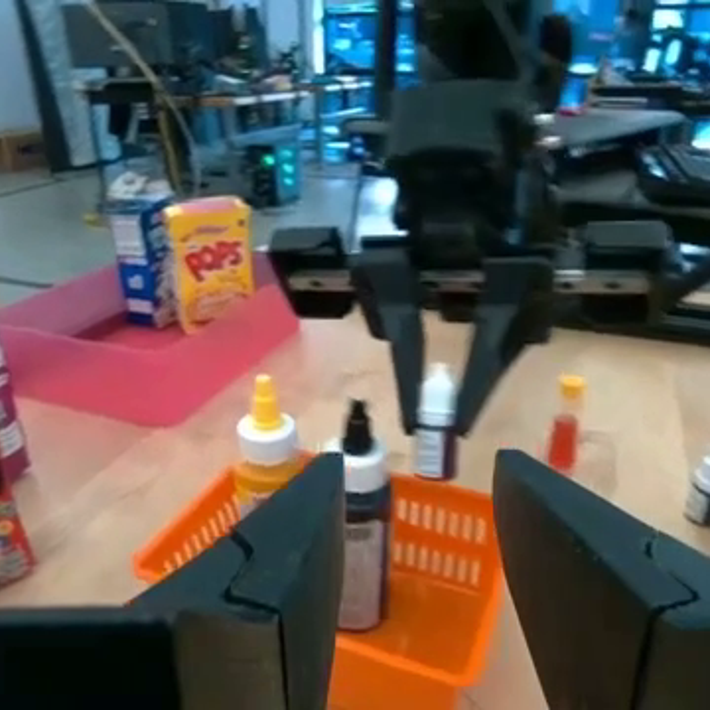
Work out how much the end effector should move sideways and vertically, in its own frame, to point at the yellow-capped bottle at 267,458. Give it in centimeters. left: 5.2, then down: 8.7
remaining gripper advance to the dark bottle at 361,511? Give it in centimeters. 14.3
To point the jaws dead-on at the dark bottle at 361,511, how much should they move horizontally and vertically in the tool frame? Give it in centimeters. left: 0.8, then down: 10.1
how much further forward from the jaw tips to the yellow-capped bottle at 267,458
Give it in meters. 0.164
